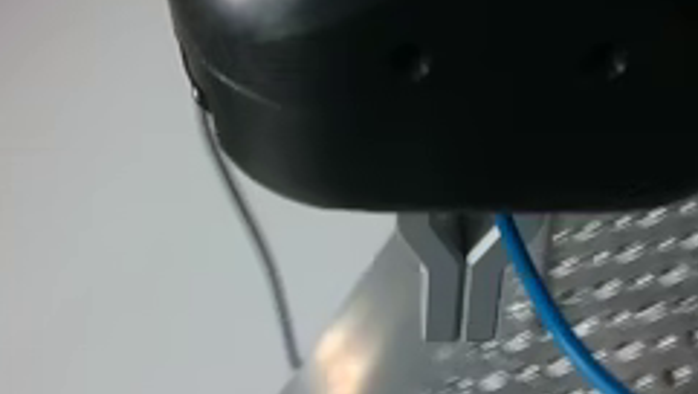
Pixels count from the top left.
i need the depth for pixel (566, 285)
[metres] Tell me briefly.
Pixel (566, 285) is at a depth of 0.368 m.
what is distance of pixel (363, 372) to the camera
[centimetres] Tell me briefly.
The camera is separated from pixel (363, 372) by 36.4 cm.
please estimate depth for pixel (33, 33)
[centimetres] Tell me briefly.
From the viewpoint of this photo, pixel (33, 33) is 125.7 cm away.
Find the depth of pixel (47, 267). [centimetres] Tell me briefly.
The camera sees pixel (47, 267) at a depth of 102.7 cm.
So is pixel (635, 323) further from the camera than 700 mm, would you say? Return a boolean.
false
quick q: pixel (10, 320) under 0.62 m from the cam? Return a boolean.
false
